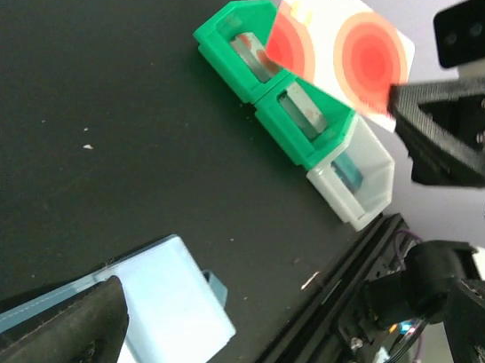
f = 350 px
gripper tip distance to the card	12.4 centimetres
